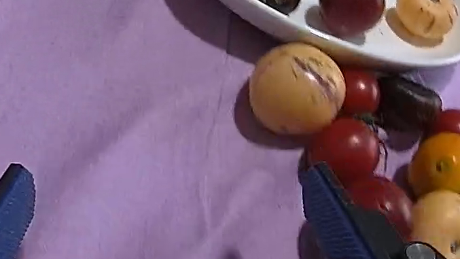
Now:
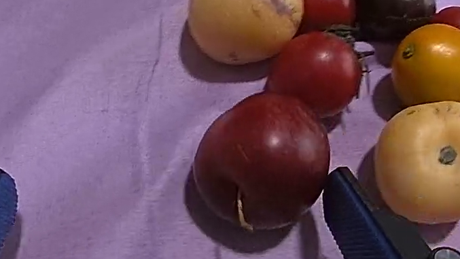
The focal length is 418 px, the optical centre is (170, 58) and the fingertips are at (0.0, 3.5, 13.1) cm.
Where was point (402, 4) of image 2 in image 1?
[418, 103]
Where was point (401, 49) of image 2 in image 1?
[433, 160]
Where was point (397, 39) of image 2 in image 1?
[408, 130]
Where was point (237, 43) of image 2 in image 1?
[290, 119]
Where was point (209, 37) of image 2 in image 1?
[268, 110]
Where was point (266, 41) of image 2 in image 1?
[313, 121]
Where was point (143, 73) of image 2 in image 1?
[204, 130]
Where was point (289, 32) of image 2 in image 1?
[332, 116]
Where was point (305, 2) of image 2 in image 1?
[346, 92]
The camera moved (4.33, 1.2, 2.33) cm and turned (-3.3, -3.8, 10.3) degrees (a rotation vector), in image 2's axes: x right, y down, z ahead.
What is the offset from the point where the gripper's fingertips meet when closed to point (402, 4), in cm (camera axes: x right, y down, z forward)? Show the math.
Same point in image 1: (418, 103)
Lens distortion: too large to triangulate
Estimated depth ≈ 15.7 cm
Right of the camera ≈ 9.8 cm
Down from the camera ≈ -2.3 cm
Offset = (right, down, depth) − fingertips = (9.8, -2.3, 15.7) − (0.0, 3.5, 13.1) = (9.8, -5.8, 2.6) cm
Between the fingers? no
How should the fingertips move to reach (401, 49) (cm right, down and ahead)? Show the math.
Same point in image 1: (433, 160)
Lens distortion: too large to triangulate
Estimated depth ≈ 14.1 cm
Right of the camera ≈ 8.7 cm
Down from the camera ≈ -0.3 cm
Offset = (right, down, depth) − fingertips = (8.7, -0.3, 14.1) − (0.0, 3.5, 13.1) = (8.7, -3.8, 1.0) cm
Between the fingers? no
